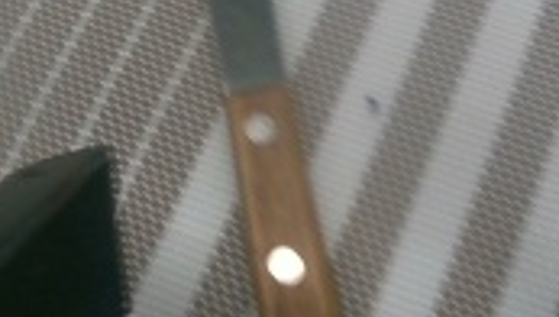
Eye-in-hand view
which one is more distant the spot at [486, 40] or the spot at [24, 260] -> the spot at [486, 40]
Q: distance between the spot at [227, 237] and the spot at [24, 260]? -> 79mm
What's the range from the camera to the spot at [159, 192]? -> 154mm
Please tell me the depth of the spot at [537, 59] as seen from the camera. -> 148mm
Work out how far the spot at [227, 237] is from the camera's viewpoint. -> 150mm
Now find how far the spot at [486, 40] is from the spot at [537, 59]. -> 12mm
